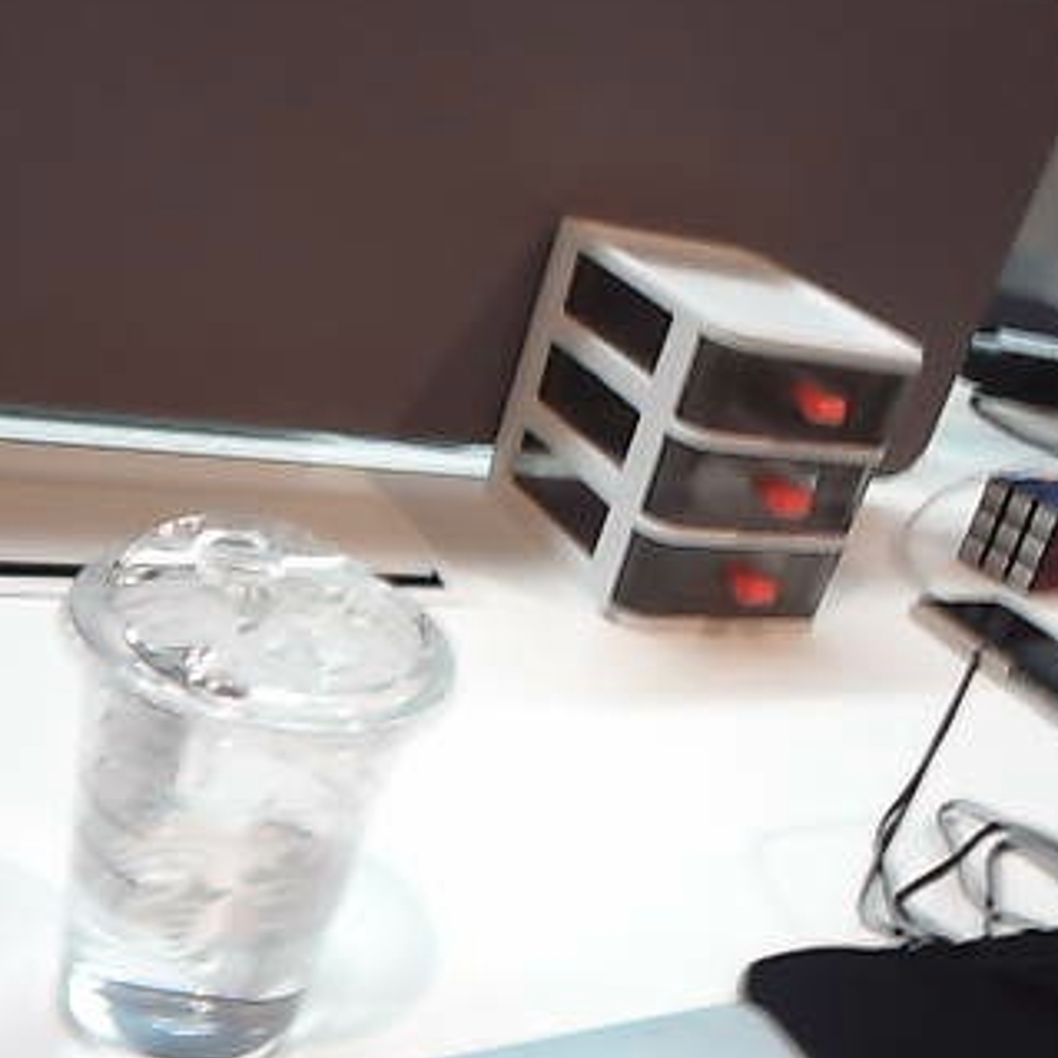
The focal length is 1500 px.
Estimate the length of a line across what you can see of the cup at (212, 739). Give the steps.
Actual size ≈ 14.2 cm
Edge pixels: (78, 1031), (307, 535)
Apparent size = √((307 − 78)² + (1031 − 535)²) = 546 px
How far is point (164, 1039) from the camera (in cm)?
38.2
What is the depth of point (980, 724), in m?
0.736
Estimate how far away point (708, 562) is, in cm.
72.4
